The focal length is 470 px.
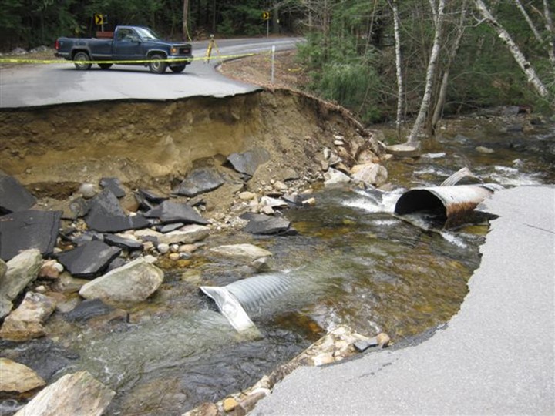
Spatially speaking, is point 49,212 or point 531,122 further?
point 531,122

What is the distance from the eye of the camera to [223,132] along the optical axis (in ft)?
41.7

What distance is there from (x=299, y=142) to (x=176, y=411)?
10.7m

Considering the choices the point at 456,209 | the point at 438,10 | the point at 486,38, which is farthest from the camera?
the point at 486,38

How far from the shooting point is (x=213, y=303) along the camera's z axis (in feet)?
22.4

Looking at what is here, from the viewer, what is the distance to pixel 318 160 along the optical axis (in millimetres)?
14477

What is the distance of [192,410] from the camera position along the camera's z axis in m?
4.67

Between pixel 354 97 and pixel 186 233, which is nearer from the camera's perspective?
pixel 186 233

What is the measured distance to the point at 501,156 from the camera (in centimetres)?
1797

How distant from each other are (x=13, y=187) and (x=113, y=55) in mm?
8489

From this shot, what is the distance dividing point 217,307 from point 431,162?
1199cm

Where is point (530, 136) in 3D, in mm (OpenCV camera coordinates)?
(11578, -3260, 21719)

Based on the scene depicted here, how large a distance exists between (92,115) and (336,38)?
14556mm

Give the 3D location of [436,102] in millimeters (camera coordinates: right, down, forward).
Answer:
(6676, -4413, 19922)

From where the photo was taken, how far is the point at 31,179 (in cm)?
934

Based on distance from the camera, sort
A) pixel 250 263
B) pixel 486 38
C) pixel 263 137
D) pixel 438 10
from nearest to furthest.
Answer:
pixel 250 263 → pixel 263 137 → pixel 438 10 → pixel 486 38

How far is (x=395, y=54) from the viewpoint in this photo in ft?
67.0

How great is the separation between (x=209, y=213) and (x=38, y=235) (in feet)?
12.2

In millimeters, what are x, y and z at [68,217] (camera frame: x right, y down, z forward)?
(-3986, 184, 9047)

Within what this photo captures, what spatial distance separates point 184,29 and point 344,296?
27140 mm

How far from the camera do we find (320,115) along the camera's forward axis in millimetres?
15875

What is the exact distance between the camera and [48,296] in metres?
6.73

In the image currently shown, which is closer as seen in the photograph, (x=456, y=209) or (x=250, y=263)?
(x=250, y=263)
